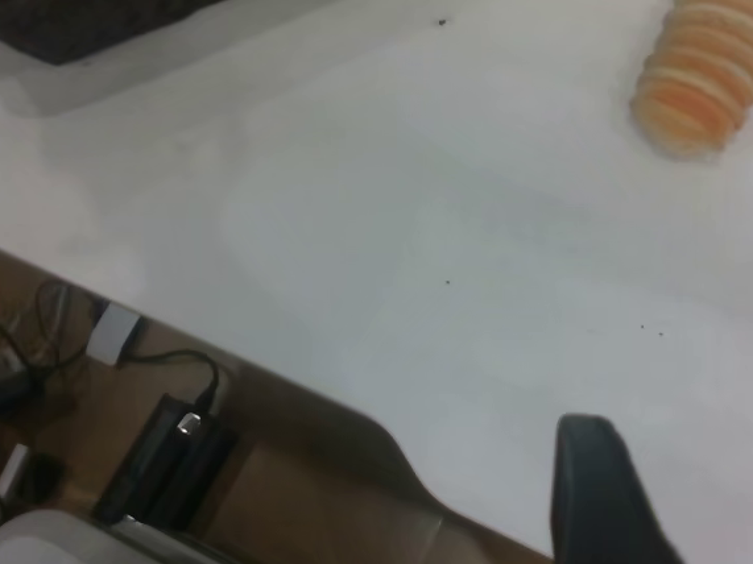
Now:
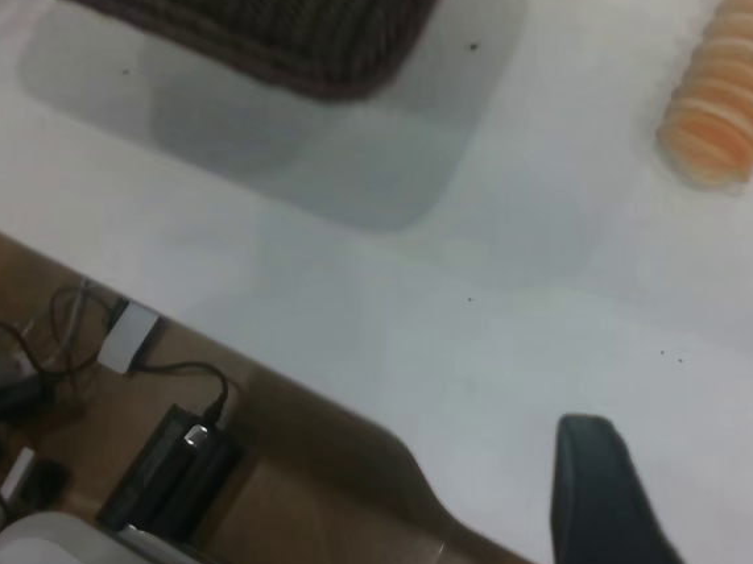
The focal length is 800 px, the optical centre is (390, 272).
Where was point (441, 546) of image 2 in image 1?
[439, 520]
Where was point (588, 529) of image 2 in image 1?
on the gripper
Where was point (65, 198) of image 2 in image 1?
[32, 196]
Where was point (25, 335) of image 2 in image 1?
[12, 331]
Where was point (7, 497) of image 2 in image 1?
[3, 494]
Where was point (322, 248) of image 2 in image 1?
[296, 236]
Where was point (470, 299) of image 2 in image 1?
[448, 282]
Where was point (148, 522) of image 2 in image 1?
[145, 512]
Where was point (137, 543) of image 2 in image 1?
[133, 536]
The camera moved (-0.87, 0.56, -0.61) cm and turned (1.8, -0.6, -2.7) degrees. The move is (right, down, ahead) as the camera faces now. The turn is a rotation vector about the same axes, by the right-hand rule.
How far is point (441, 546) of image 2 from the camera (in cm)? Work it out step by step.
Same point in image 1: (439, 520)
Lens distortion: small
Corrected for the turn = (439, 520) rotated by (-1.8, 0.6, 2.7) degrees = (435, 550)
Disparity in x = 435 - 441 = -6 px, too small to triangulate
Depth: about 123.6 cm
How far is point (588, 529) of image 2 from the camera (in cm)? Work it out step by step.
Same point in image 1: it moves with the camera, so can't triangulate
Depth: about 9.2 cm
